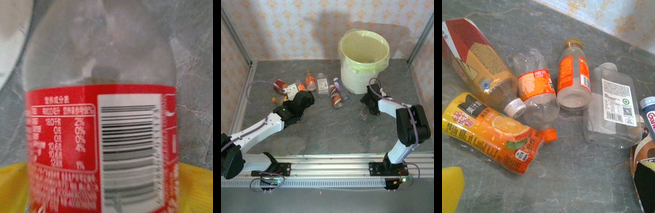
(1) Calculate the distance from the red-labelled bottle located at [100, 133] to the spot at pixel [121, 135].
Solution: 0.007 meters
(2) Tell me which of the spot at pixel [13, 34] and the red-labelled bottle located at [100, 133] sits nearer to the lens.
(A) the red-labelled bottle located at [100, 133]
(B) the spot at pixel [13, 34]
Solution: A
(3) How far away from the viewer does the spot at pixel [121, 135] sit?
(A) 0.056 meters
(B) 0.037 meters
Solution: A
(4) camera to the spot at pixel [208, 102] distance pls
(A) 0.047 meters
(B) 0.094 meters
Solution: B
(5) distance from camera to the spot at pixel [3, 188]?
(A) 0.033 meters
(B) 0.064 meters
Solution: B
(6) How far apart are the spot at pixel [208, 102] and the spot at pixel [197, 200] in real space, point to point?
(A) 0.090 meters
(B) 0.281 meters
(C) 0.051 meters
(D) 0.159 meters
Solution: C
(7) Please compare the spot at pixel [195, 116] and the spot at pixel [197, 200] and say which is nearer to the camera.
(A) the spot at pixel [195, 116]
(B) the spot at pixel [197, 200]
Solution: B
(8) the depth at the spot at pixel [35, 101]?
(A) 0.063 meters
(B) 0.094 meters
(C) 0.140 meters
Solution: A
